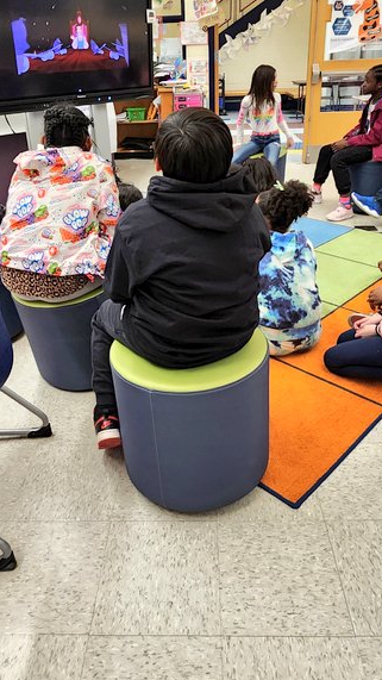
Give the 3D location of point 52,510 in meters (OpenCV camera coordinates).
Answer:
(-0.43, 0.52, 1.77)

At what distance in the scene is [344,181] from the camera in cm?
419

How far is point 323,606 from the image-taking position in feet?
4.80

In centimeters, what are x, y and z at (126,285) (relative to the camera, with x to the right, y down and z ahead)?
(-18, -16, 150)

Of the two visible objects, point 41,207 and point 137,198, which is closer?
point 41,207

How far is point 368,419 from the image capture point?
2.09m

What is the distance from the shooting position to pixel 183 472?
1.61 meters

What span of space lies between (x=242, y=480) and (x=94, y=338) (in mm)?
694

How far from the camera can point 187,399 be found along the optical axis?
1.46m

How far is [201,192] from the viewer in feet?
4.42

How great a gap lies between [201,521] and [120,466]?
1.21 ft

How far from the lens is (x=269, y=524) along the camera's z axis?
1688 mm

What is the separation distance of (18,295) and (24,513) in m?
0.81

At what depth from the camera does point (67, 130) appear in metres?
2.03

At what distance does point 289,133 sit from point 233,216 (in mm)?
3295

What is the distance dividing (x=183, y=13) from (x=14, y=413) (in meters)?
4.99

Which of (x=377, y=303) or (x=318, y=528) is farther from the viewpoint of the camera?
(x=377, y=303)

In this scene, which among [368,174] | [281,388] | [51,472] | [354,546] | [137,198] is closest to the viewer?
[354,546]

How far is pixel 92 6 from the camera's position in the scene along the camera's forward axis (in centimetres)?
326

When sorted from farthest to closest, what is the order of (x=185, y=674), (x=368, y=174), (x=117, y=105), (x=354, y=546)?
(x=117, y=105)
(x=368, y=174)
(x=354, y=546)
(x=185, y=674)

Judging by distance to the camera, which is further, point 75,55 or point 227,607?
point 75,55

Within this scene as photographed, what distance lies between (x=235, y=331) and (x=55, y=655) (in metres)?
0.90

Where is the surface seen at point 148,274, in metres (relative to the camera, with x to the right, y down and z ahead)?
(-0.11, -0.18, 1.41)
